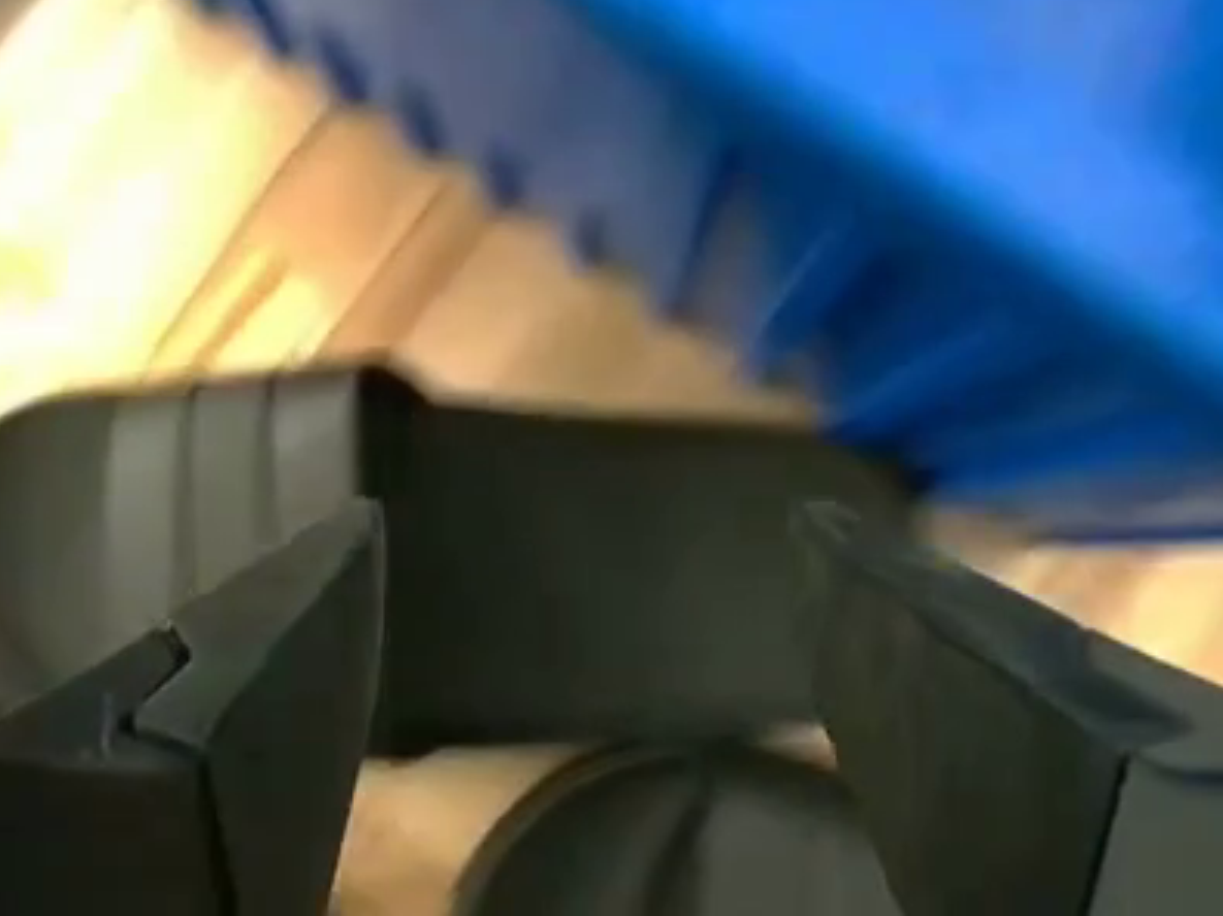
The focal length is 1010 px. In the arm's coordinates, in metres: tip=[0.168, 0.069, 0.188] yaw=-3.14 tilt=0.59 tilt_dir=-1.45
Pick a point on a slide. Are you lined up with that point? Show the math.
Slide: at (521, 574)
Where the gripper would land: (586, 585)
Gap right in the picture: about -0.018 m
Gap up in the picture: about 0.003 m
Picture right, in the arm's axes = (cos(yaw), sin(yaw)) = (cos(-3.14), sin(-3.14)) = (-1.000, -0.002)
Picture up, in the arm's axes = (-sin(yaw), cos(yaw)) = (0.002, -1.000)
Move = gap right * picture right + gap up * picture up = -0.018 * (-1.000, -0.002) + 0.003 * (0.002, -1.000) = (0.018, -0.003) m
Goal = tip + move = (0.168, 0.069) + (0.018, -0.003) = (0.186, 0.066) m
Length of the move = sqrt(0.018^2 + (-0.003)^2) = 0.018 m
Lined up (within 0.02 m)? 0.018 < 0.02, so yes
